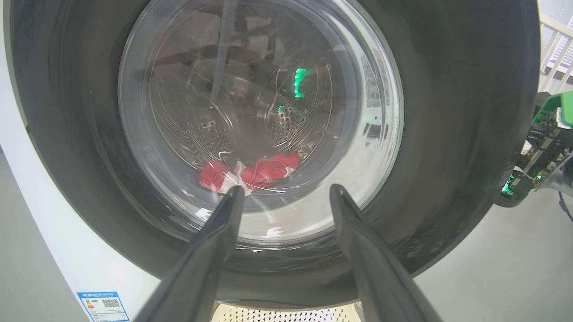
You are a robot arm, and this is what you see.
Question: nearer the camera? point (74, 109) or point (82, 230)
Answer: point (74, 109)

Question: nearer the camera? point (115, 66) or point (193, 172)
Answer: point (115, 66)

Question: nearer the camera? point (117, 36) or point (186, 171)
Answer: point (117, 36)

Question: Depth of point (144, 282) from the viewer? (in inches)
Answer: 16 inches

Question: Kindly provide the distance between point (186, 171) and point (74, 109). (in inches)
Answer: 6 inches

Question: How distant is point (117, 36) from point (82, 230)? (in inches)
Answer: 11 inches

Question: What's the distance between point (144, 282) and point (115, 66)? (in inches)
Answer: 15 inches

